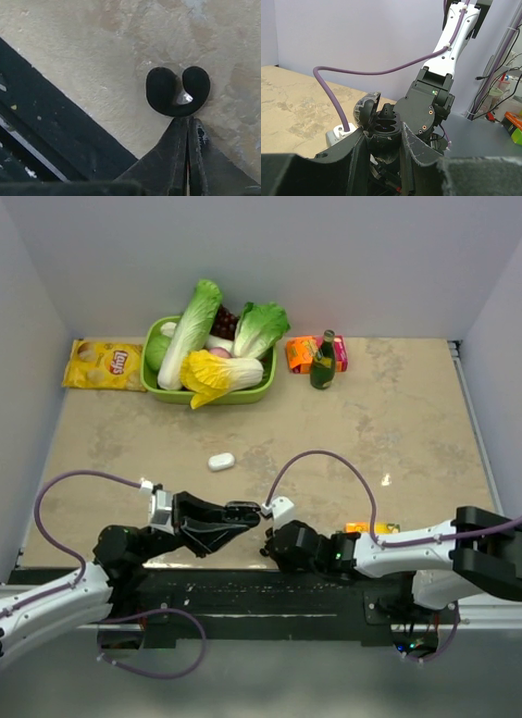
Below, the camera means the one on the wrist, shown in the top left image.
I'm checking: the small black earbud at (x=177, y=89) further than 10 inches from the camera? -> no
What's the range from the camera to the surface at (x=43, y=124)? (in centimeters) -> 18.4
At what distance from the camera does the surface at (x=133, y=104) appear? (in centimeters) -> 16.2
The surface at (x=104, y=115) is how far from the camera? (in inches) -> 6.6
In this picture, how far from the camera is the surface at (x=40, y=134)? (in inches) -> 7.3
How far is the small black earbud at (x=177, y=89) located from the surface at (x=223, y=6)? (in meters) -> 0.040
